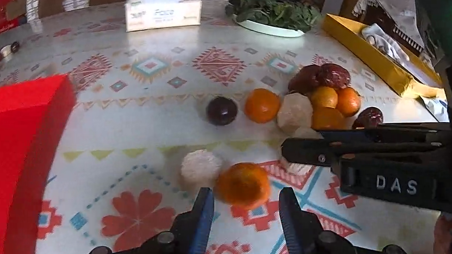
Question: Measuring how far the orange located at x=263, y=105 is from the tangerine located at x=349, y=100, with the tape's end hooked on the orange located at x=263, y=105, which way does the tape run across the photo: left or right?
Answer: Right

Question: In a mirror-image copy of this photo, is the tangerine located at x=349, y=100 to the right or left of the orange located at x=263, y=105?
Answer: Left

